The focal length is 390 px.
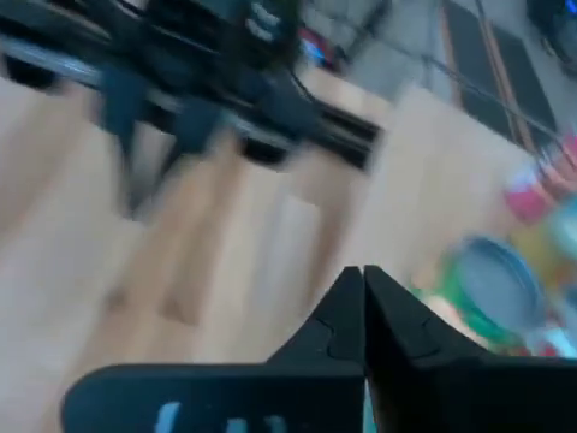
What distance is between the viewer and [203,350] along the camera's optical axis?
0.331 metres

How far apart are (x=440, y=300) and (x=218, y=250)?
8.86 inches

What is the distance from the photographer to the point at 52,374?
0.951 ft

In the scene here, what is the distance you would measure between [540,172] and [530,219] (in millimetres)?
50

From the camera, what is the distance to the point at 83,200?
0.369m

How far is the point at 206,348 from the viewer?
1.090ft

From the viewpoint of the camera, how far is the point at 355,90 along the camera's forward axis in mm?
561

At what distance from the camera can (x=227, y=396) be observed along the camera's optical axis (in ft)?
0.117

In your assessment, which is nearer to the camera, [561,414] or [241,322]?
[561,414]

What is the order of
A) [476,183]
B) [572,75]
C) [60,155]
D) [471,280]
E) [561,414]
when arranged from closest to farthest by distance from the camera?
[561,414]
[471,280]
[476,183]
[60,155]
[572,75]

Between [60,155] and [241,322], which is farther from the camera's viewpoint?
[60,155]

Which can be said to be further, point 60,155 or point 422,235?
point 60,155

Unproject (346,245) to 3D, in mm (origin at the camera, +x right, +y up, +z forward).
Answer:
(39, -19, 256)

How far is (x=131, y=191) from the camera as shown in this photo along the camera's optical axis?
0.678ft

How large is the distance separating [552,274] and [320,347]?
0.964 feet

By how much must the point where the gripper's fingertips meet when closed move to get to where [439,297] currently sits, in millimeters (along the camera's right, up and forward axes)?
(70, -29, 117)

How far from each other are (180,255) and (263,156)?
14.7cm

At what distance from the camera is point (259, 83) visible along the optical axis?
0.234m

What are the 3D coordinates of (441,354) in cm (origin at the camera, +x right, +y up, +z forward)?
(2.4, -2.1, 5.8)

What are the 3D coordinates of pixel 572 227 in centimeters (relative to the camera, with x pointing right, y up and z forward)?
(20.4, -0.8, 26.4)

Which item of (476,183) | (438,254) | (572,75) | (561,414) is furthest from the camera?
(572,75)

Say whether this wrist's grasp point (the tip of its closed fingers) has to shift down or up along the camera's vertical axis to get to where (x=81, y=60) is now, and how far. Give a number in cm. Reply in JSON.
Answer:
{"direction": "up", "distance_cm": 10.4}

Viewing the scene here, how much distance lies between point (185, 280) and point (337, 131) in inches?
10.68

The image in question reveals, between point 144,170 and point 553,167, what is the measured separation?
33.0cm

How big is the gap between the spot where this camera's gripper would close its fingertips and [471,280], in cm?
12.6

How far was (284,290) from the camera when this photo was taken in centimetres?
38.4

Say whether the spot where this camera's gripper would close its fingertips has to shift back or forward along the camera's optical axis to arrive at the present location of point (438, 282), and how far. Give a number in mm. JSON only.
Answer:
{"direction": "forward", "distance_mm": 125}
